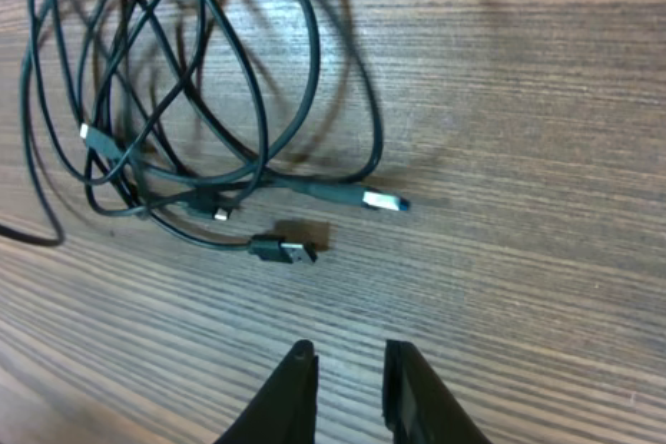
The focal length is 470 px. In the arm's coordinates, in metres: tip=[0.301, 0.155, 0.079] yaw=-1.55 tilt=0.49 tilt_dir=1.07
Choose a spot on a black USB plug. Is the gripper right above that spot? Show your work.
Black USB plug: at (269, 248)
Spot straight below the gripper: (459, 243)
Error right in the image: about -0.083 m
Error up in the image: about -0.012 m
Image right, in the arm's axes = (cos(yaw), sin(yaw)) = (cos(-1.55), sin(-1.55)) = (0.021, -1.000)
Image up, in the arm's axes = (-sin(yaw), cos(yaw)) = (1.000, 0.021)
Move = error right * image right + error up * image up = -0.083 * (0.021, -1.000) + (-0.012) * (1.000, 0.021) = (-0.014, 0.083) m
New position = tip + move = (0.301, 0.155) + (-0.014, 0.083) = (0.287, 0.238) m
Distance to move = sqrt((-0.014)^2 + 0.083^2) = 0.084 m
Lined up (within 0.02 m)? 0.084 >= 0.02, so no
